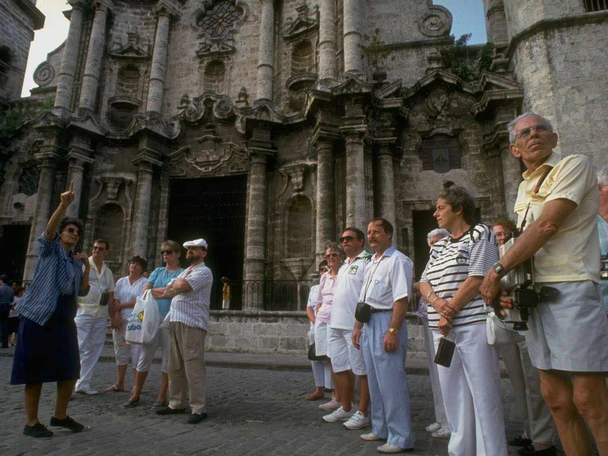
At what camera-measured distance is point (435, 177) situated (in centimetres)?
1366

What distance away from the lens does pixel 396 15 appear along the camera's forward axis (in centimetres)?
1636

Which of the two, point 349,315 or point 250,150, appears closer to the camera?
point 349,315

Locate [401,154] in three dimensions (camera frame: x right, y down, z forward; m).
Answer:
(3.14, -2.37, 13.84)

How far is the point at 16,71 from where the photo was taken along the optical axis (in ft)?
69.0

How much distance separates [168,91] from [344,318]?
1619cm

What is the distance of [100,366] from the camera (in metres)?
8.58

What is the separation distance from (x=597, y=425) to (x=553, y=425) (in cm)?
238

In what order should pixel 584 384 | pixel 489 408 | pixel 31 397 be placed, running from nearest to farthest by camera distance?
pixel 584 384
pixel 489 408
pixel 31 397

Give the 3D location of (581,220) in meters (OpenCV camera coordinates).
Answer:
(1.51, -0.04, 2.38)

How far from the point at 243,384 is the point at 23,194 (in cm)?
1549

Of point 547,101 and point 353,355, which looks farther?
point 547,101

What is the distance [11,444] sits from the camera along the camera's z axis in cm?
331

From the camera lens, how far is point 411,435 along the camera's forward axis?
11.1 feet

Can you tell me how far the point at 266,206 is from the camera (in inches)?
569

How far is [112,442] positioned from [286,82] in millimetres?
14922

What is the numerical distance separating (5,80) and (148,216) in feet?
41.1

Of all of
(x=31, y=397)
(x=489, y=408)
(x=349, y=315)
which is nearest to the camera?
(x=489, y=408)

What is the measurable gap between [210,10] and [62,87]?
7147 millimetres

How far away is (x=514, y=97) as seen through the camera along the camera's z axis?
1260 centimetres

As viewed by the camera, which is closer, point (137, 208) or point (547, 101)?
point (547, 101)

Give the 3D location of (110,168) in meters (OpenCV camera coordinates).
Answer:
(-7.48, -2.31, 16.19)

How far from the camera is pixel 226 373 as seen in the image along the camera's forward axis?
25.5 ft
